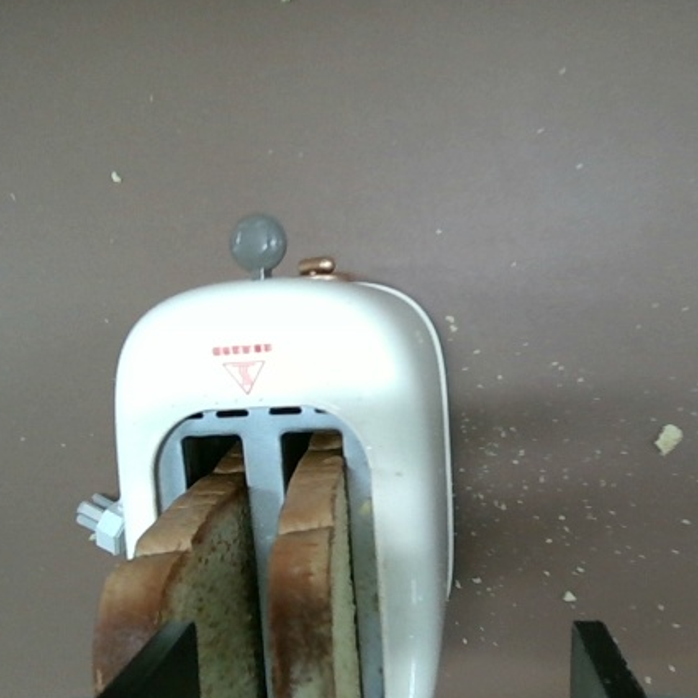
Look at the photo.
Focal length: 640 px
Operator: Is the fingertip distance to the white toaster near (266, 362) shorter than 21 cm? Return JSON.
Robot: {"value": true}
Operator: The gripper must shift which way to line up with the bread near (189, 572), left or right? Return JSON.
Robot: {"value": "left"}
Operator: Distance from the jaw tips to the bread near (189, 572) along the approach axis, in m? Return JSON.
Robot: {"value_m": 0.052}
